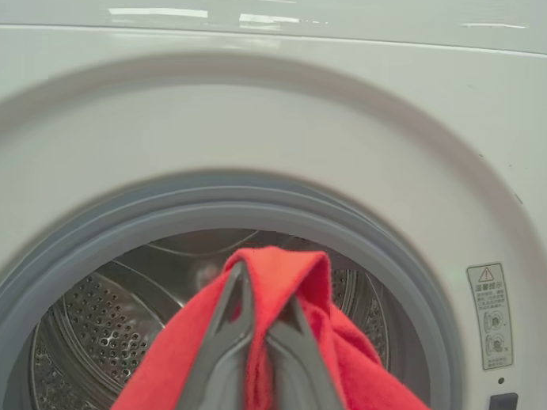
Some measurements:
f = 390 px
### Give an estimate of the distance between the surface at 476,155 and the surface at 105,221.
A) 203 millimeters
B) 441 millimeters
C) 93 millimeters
A) 203 millimeters

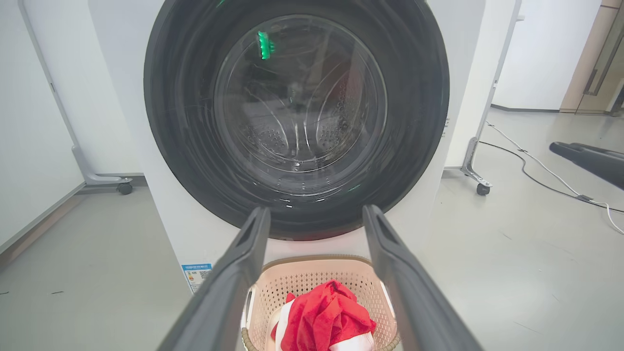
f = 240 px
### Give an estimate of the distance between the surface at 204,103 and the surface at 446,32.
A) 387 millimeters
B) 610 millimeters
A) 387 millimeters

